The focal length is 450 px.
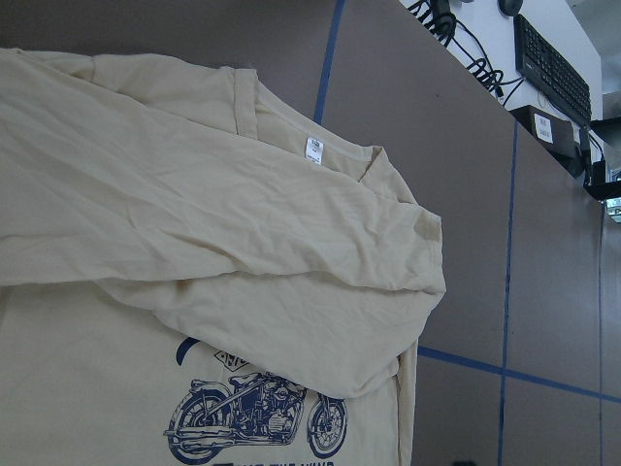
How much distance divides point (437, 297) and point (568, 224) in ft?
1.626

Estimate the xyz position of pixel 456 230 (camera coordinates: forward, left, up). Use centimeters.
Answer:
(58.4, -18.8, 0.7)

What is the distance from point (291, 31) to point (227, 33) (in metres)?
0.075

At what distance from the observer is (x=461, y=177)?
0.605 m

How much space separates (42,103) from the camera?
10.85 inches

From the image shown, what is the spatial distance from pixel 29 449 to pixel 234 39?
0.327 m

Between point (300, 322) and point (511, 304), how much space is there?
410 mm

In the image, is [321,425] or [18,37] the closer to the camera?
[18,37]

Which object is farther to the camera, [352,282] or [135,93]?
[352,282]

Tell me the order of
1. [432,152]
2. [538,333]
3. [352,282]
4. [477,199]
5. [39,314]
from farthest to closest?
[538,333], [477,199], [432,152], [352,282], [39,314]

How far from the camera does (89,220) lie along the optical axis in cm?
28.6

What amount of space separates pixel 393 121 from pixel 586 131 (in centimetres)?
88.7

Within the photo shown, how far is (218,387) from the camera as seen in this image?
0.334 metres

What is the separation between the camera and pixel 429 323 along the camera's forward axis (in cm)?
52.3

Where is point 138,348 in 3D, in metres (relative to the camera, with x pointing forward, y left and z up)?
(0.299, 0.114, -0.074)

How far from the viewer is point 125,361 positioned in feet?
0.959

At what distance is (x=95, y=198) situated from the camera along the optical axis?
0.291m

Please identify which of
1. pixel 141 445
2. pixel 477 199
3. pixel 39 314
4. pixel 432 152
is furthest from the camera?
pixel 477 199

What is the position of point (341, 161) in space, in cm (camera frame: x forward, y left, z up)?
(45.2, -3.0, 7.4)

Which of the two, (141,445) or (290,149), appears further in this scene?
(290,149)

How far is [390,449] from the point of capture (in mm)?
452

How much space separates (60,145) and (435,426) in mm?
461

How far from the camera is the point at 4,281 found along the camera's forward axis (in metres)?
0.247
